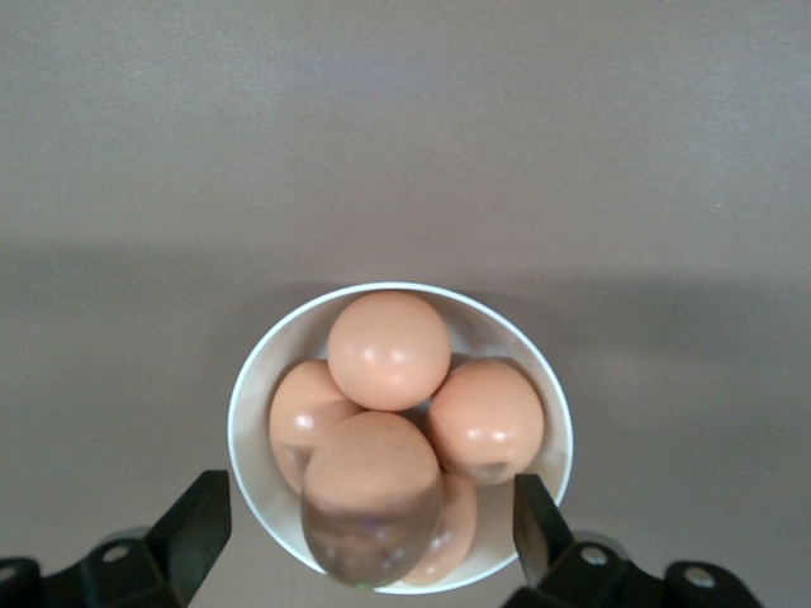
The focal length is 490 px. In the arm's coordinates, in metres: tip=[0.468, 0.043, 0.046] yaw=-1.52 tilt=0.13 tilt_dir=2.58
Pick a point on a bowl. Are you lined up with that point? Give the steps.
Bowl: pixel (479, 329)
Going straight down, the gripper lands at: (376, 484)
Offset right in the picture: about 0.035 m
Offset up in the picture: about 0.046 m
Picture right, in the arm's axes = (cos(yaw), sin(yaw)) = (cos(-1.52), sin(-1.52)) = (0.051, -0.999)
Picture up, in the arm's axes = (-sin(yaw), cos(yaw)) = (0.999, 0.051)
Move = offset right * picture right + offset up * picture up = 0.035 * (0.051, -0.999) + 0.046 * (0.999, 0.051) = (0.048, -0.033) m
Target = tip + move = (0.468, 0.043) + (0.048, -0.033) = (0.516, 0.010) m
Length of the move = sqrt(0.048^2 + (-0.033)^2) = 0.058 m
Lined up (within 0.02 m)? 0.058 >= 0.02, so no
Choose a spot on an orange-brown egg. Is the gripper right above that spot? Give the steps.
Orange-brown egg: pixel (373, 481)
Going straight down, the gripper lands at: (376, 484)
Offset right in the picture: about 0.002 m
Offset up in the picture: about 0.014 m
Picture right, in the arm's axes = (cos(yaw), sin(yaw)) = (cos(-1.52), sin(-1.52)) = (0.051, -0.999)
Picture up, in the arm's axes = (-sin(yaw), cos(yaw)) = (0.999, 0.051)
Move = offset right * picture right + offset up * picture up = 0.002 * (0.051, -0.999) + 0.014 * (0.999, 0.051) = (0.014, -0.001) m
Target = tip + move = (0.468, 0.043) + (0.014, -0.001) = (0.482, 0.042) m
Length of the move = sqrt(0.014^2 + (-0.001)^2) = 0.014 m
Lined up (within 0.02 m)? 0.014 < 0.02, so yes
